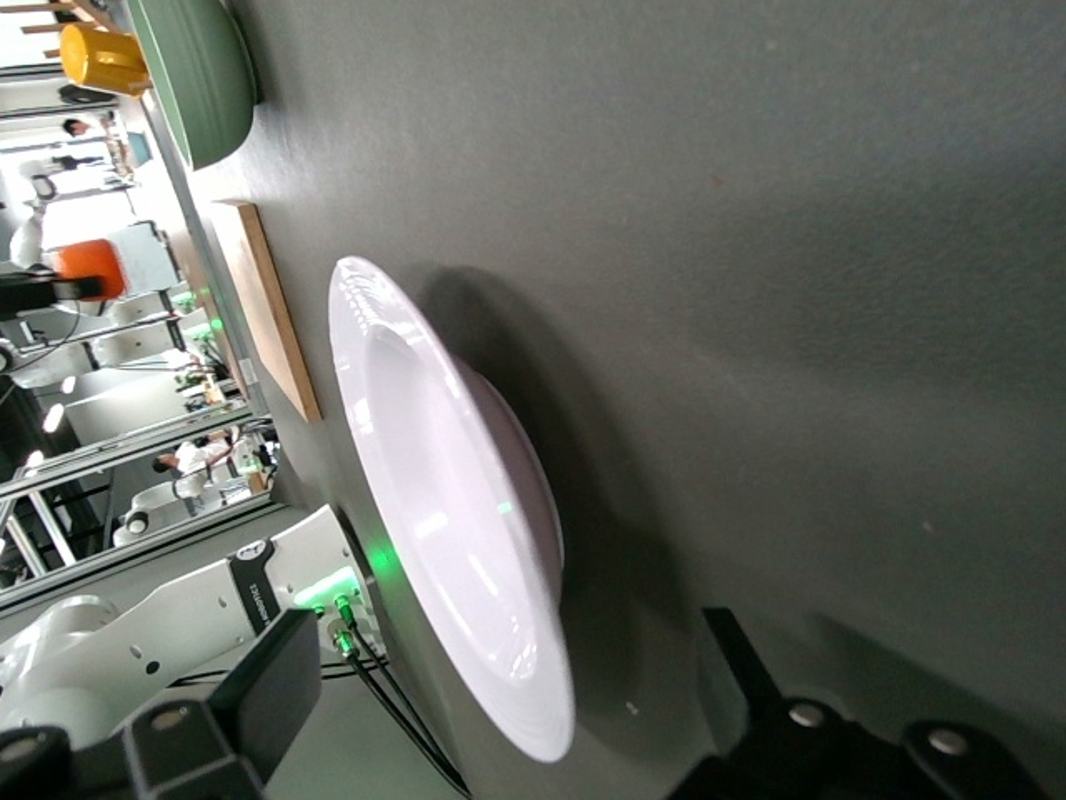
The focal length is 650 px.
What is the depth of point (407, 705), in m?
0.780
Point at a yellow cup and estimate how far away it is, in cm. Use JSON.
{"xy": [102, 59], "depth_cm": 77.5}
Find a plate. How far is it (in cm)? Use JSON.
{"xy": [475, 559], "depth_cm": 31.7}
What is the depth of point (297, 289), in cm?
57.5
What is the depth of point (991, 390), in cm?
9.5
